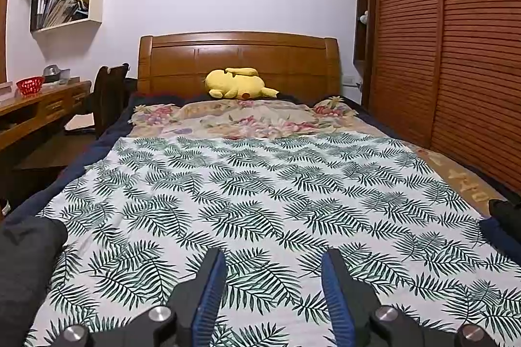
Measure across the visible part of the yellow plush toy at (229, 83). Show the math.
Real size ~ 39.7 cm
Edges: (204, 84), (265, 83)
Size in pixels = sqrt((265 - 204)**2 + (84 - 83)**2) = 61 px
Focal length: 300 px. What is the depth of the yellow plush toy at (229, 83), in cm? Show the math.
Distance = focal length * real size / size in pixels = 300 * 39.7 / 61 = 195.2 cm
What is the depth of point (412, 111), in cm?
139.5
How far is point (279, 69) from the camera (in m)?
2.00
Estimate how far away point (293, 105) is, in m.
1.80
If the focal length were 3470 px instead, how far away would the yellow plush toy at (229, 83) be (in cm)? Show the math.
Distance = focal length * real size / size in pixels = 3470 * 39.7 / 61 = 2258.3 cm
